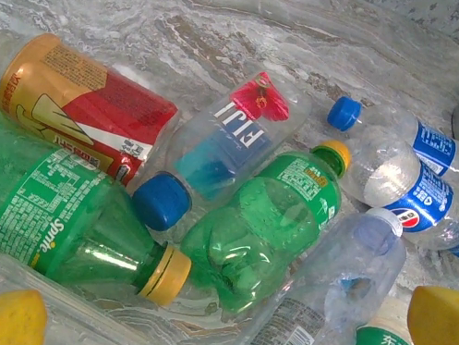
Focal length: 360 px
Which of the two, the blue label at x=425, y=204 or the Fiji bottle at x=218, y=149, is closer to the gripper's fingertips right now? Fiji bottle
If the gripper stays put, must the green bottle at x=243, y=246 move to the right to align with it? no
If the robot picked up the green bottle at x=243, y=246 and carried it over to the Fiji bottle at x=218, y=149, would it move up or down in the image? up
